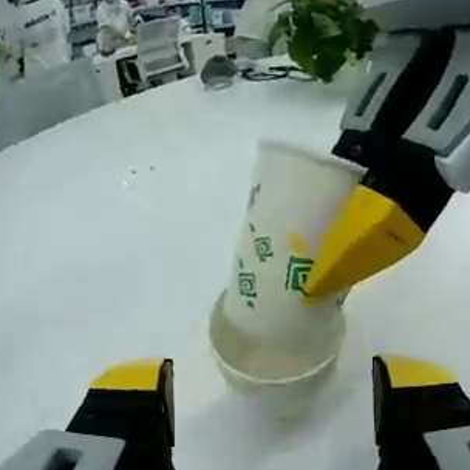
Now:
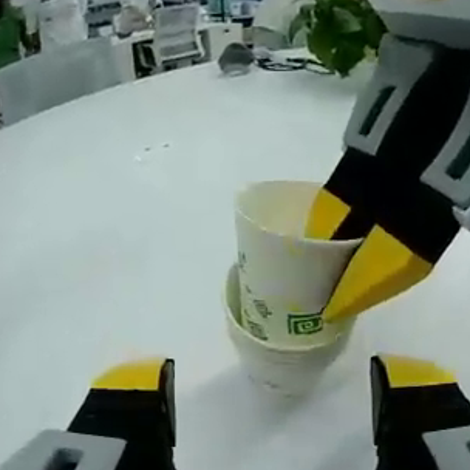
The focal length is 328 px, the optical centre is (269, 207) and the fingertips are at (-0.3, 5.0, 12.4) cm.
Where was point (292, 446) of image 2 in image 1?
[293, 464]
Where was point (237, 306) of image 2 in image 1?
[223, 339]
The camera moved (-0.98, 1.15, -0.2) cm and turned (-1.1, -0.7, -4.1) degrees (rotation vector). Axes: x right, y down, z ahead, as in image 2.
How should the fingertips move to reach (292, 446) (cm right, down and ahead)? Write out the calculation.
Same point in image 1: (293, 464)
Lens distortion: too large to triangulate
Estimated depth ~ 18.9 cm
Right of the camera ~ 1.7 cm
Down from the camera ~ 17.1 cm
From the fingertips = (right, down, depth) - fingertips = (1.7, 17.1, 18.9) - (-0.3, 5.0, 12.4) = (2.0, 12.1, 6.5) cm
Is that point where the fingertips would close? no
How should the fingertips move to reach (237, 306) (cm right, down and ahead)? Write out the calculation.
Same point in image 1: (223, 339)
Lens distortion: too large to triangulate
Estimated depth ~ 17.7 cm
Right of the camera ~ -1.8 cm
Down from the camera ~ 5.6 cm
From the fingertips = (right, down, depth) - fingertips = (-1.8, 5.6, 17.7) - (-0.3, 5.0, 12.4) = (-1.5, 0.6, 5.3) cm
Is that point where the fingertips would close? no
